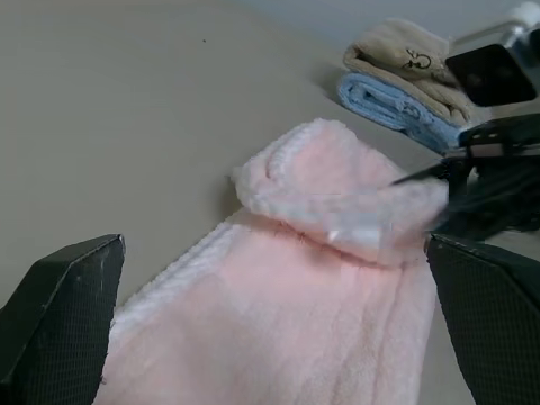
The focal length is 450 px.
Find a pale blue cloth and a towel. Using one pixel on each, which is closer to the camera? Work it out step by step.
Pale blue cloth: at (374, 99), depth ≈ 50.2 cm
Towel: at (263, 361), depth ≈ 17.4 cm
Depths: 17.4 < 50.2
Closer to the camera: towel
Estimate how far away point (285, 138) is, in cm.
28.7
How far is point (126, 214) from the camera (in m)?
0.224
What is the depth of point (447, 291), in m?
0.094
